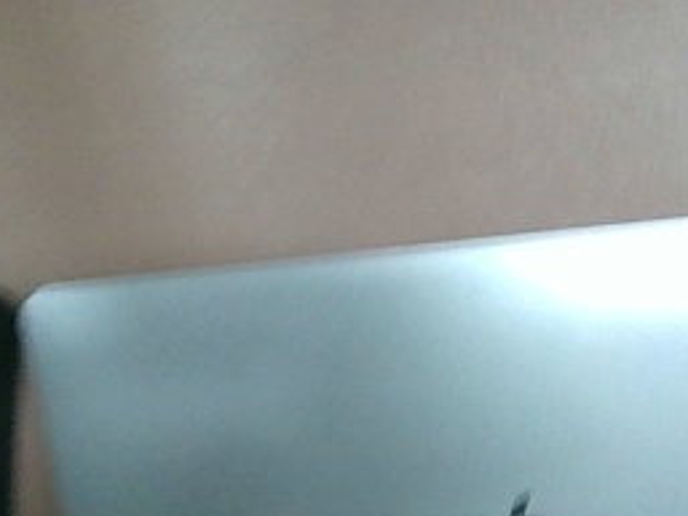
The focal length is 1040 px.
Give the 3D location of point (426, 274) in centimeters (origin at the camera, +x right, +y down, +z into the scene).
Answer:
(2.7, 0.6, 34.0)

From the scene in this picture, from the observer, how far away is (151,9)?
13.80 inches

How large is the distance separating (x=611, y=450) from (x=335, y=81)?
0.151 m

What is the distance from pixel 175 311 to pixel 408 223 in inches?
3.22

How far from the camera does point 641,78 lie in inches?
13.19

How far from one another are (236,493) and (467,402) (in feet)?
0.278

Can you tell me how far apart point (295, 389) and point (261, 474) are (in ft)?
0.106

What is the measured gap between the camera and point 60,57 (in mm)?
355

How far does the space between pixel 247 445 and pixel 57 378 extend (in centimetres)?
6.7

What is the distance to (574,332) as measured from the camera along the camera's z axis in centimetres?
33.6

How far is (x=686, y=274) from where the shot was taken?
33.1cm

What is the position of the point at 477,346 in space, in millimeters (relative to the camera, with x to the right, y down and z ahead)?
(44, 29, 339)

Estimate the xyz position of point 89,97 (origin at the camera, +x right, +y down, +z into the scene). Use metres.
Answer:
(-0.081, -0.050, 0.355)

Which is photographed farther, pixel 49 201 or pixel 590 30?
pixel 49 201

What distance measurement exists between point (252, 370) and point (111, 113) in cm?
9.4

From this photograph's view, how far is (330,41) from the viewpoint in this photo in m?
0.345

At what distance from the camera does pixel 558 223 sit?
341 mm

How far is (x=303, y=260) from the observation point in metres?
0.347

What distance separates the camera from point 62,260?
14.15 inches
